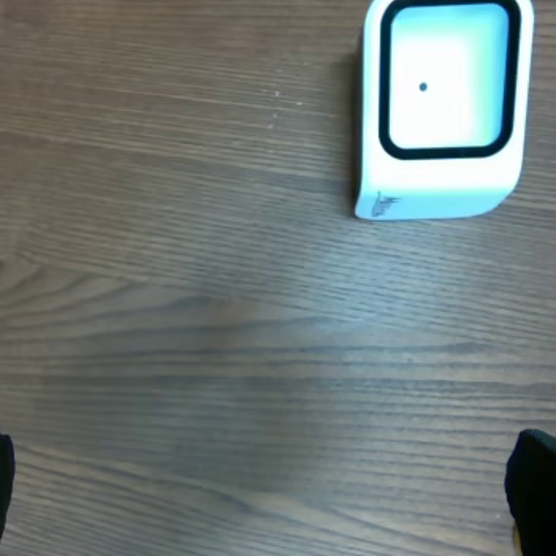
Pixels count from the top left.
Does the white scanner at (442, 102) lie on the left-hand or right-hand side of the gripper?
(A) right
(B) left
A

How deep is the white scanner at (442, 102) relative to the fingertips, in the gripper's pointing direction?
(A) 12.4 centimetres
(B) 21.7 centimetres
B

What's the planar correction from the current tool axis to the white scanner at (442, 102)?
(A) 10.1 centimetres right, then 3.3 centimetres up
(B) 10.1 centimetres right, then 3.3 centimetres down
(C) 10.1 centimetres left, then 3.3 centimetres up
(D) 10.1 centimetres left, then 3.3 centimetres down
A

